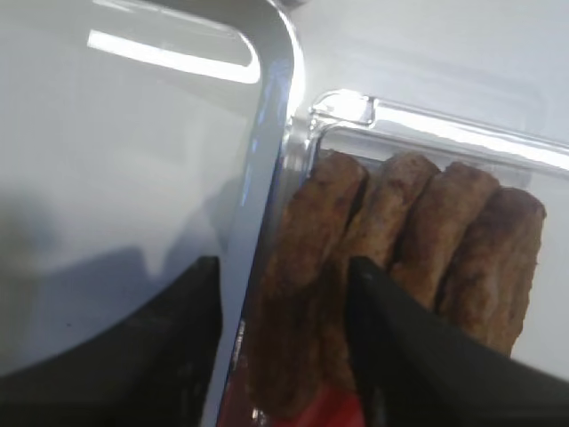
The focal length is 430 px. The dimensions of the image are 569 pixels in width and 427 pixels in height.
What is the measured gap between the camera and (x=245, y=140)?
181 mm

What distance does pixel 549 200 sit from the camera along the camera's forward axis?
0.219 m

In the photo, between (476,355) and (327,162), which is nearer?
(476,355)

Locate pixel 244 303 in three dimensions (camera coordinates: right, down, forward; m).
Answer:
(-0.018, 0.045, 0.187)

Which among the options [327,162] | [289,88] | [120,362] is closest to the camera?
[120,362]

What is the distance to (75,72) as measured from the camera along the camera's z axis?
166 millimetres

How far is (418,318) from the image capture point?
8.4 centimetres

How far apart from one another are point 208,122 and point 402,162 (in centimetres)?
8.0

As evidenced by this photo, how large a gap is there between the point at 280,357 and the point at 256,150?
8.9 cm

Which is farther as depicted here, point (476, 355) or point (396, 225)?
point (396, 225)

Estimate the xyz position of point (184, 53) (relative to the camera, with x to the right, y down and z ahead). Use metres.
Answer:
(-0.041, -0.058, 0.173)

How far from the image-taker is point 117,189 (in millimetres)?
173

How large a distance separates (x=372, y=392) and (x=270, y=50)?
0.421ft

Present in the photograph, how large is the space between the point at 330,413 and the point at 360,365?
0.063 metres

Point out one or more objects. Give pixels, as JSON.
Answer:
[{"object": "clear plastic box", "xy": [356, 111]}]

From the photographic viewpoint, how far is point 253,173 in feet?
0.579

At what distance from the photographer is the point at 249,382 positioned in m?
0.118

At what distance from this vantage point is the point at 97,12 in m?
0.165
